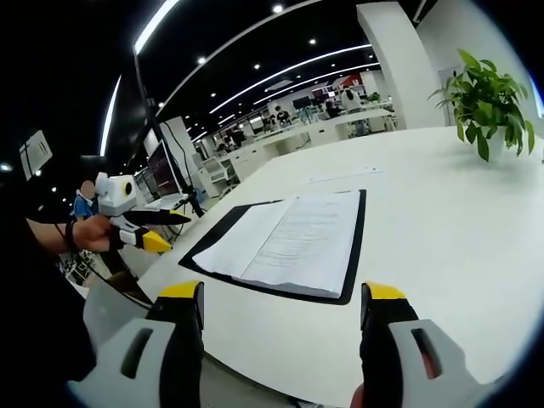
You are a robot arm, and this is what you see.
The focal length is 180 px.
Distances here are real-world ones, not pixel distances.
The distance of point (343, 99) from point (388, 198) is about 4493 mm.
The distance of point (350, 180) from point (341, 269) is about 343 mm.
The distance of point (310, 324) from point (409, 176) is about 448 mm.
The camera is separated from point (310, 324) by 199 mm.
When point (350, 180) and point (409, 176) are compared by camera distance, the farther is point (350, 180).
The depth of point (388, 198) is 361 mm.
